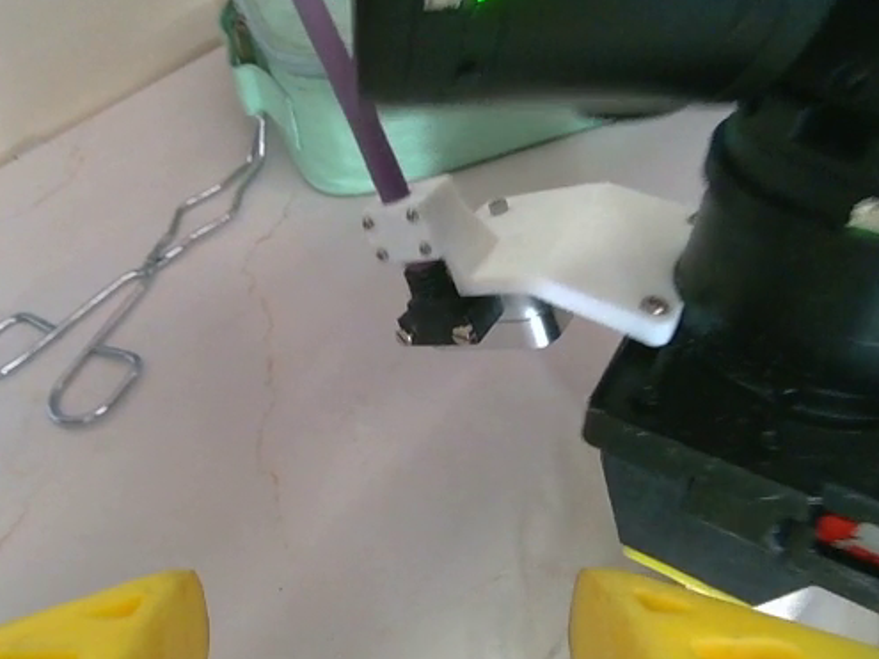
**Does the forceps at pixel (110, 329) lie within pixel columns width / 2 to width?**
no

**Would the forceps at pixel (110, 329) be in the half of this photo touching the neighbouring image if the neighbour went on the left?**
yes

